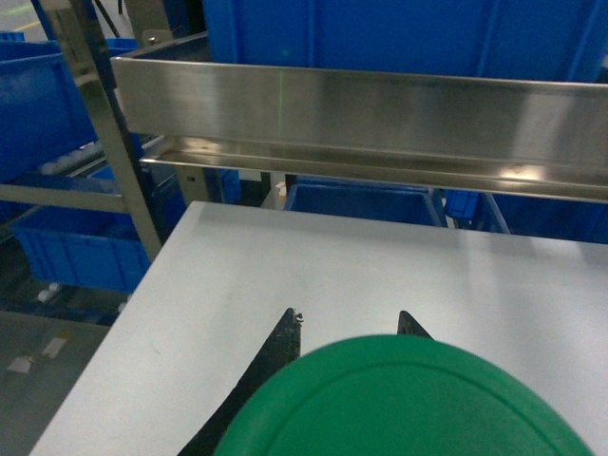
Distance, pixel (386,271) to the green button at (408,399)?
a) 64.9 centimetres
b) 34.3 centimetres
b

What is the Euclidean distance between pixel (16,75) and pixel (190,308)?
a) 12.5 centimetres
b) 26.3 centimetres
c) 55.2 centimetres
c

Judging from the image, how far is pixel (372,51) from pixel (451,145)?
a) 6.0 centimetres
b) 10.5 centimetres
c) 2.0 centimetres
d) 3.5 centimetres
b

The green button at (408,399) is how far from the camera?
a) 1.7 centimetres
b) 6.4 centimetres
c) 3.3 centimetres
b

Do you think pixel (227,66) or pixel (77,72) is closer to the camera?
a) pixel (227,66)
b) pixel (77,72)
a

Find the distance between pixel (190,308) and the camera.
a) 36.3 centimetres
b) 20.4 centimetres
a

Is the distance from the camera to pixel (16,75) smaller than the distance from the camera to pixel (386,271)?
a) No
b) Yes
a

